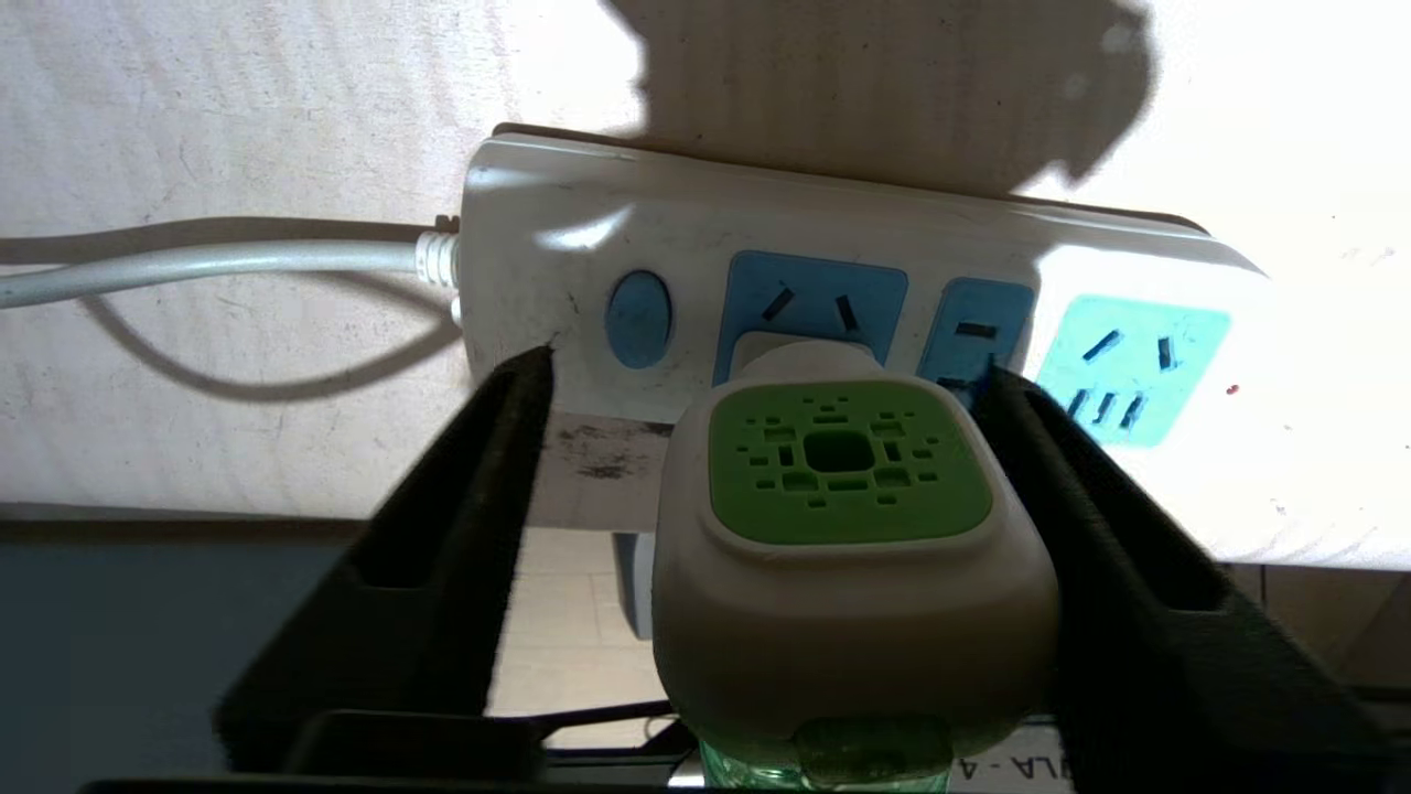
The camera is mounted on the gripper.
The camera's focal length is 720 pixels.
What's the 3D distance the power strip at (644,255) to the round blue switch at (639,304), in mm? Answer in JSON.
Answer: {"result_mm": 10}
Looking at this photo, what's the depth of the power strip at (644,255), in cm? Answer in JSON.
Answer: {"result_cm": 13.7}
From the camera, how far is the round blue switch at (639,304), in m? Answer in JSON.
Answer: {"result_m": 0.140}
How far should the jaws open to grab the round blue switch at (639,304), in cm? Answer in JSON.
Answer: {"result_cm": 1.3}
